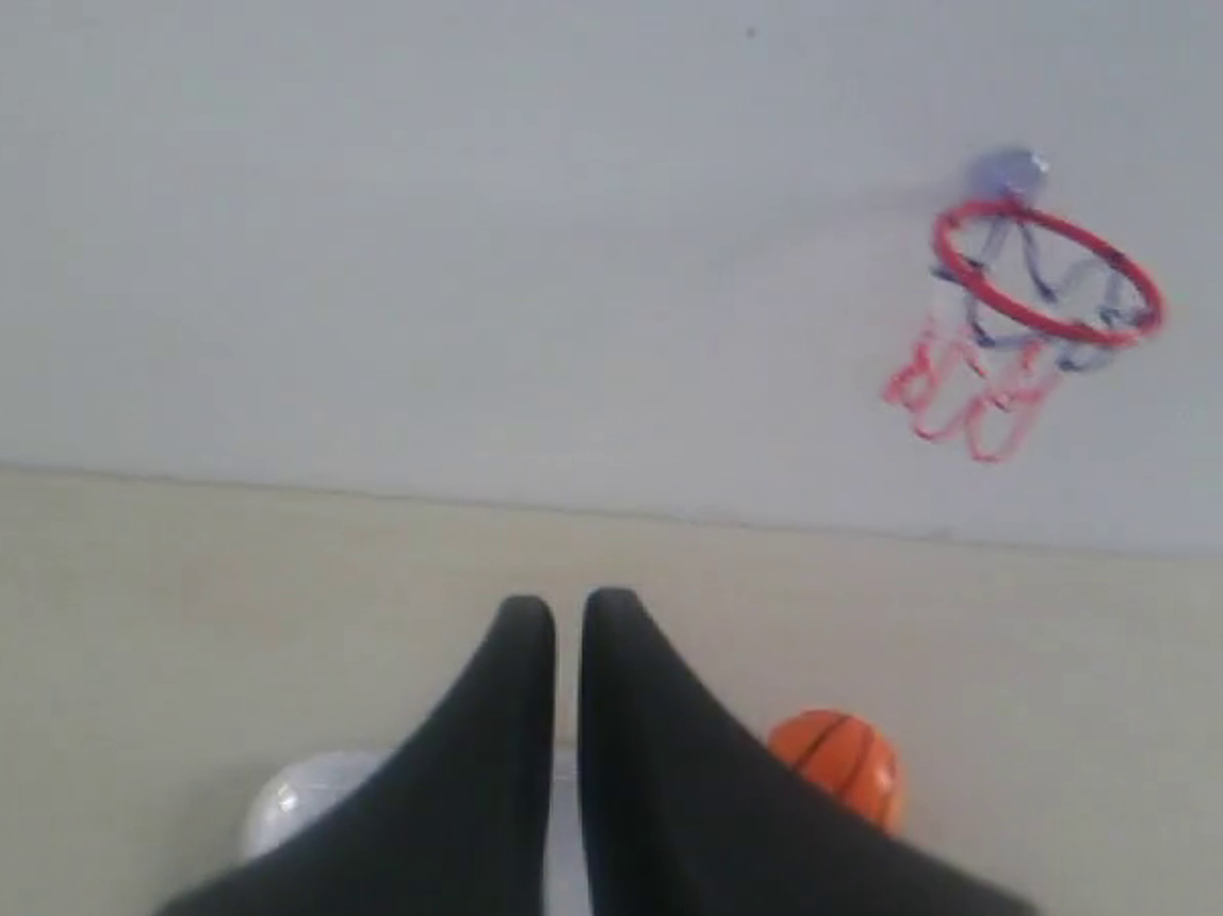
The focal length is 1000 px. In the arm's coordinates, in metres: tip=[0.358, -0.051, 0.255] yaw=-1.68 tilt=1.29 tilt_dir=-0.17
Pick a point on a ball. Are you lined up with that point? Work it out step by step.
Ball: at (841, 758)
Where the gripper would land if lowered straight down: below the picture
Offset right in the picture: about 0.154 m
Offset up in the picture: about 0.172 m
Picture right, in the arm's axes = (cos(yaw), sin(yaw)) = (cos(-1.68), sin(-1.68)) = (-0.109, -0.994)
Picture up, in the arm's axes = (-sin(yaw), cos(yaw)) = (0.994, -0.109)
Move = offset right * picture right + offset up * picture up = 0.154 * (-0.109, -0.994) + 0.172 * (0.994, -0.109) = (0.154, -0.172) m
New position = tip + move = (0.358, -0.051) + (0.154, -0.172) = (0.512, -0.223) m
Length of the move = sqrt(0.154^2 + (-0.172)^2) = 0.231 m
Lined up (within 0.02 m)? 0.231 >= 0.02, so no
